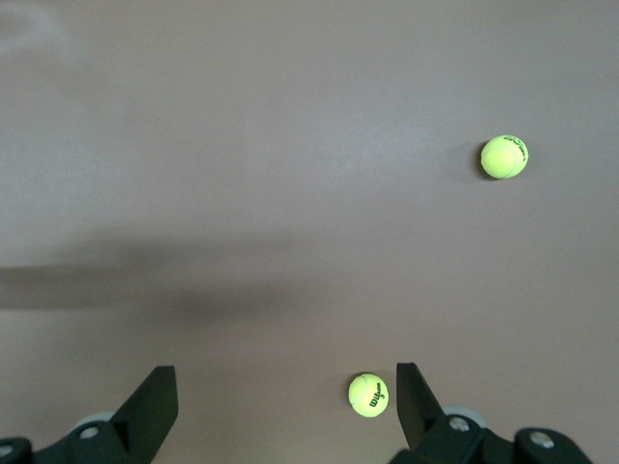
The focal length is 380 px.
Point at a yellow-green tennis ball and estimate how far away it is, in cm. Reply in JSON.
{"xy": [504, 154], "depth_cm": 56.8}
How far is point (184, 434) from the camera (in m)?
0.701
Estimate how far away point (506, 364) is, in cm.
67.3
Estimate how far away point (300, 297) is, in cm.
66.2
